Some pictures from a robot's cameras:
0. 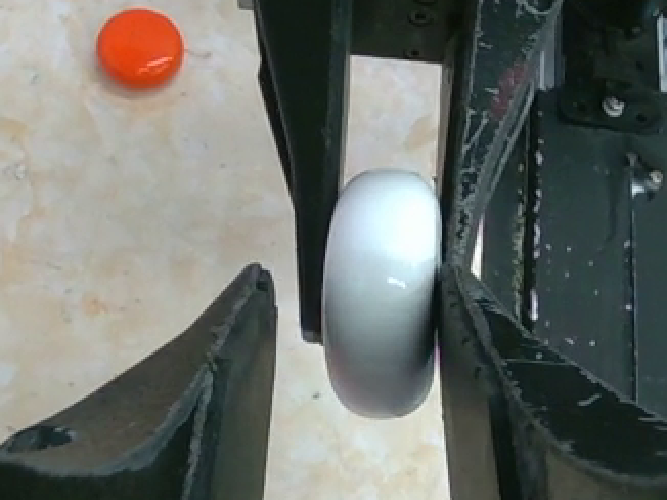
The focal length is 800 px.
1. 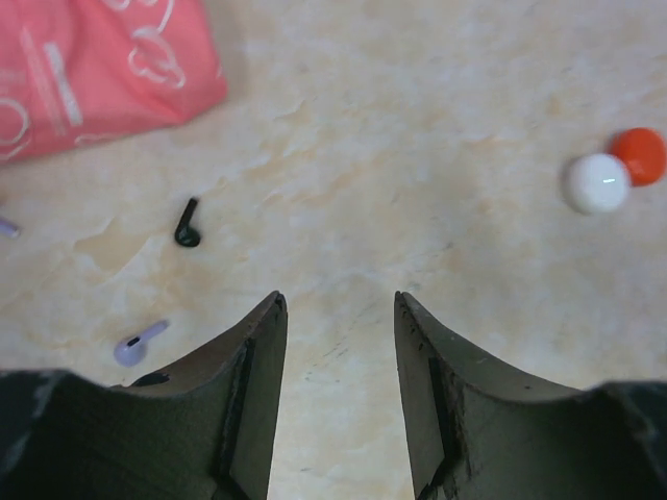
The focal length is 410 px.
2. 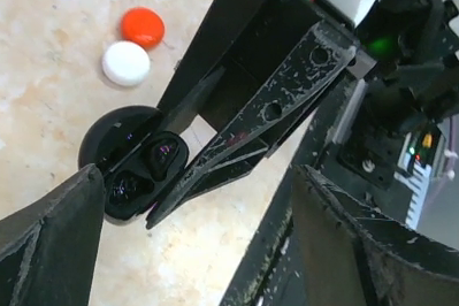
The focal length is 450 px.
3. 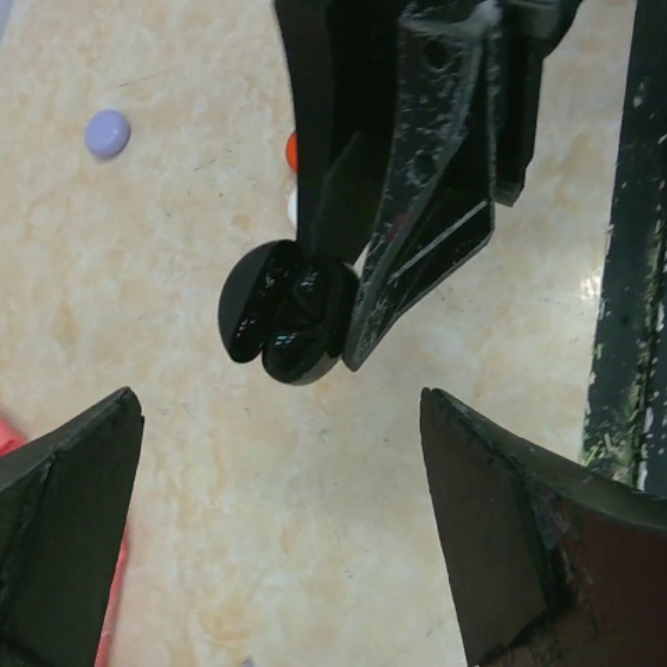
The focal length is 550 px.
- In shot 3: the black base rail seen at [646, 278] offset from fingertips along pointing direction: 16.8 centimetres
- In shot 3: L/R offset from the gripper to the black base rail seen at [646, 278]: 23.2 centimetres right
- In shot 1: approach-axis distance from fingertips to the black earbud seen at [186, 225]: 9.3 centimetres
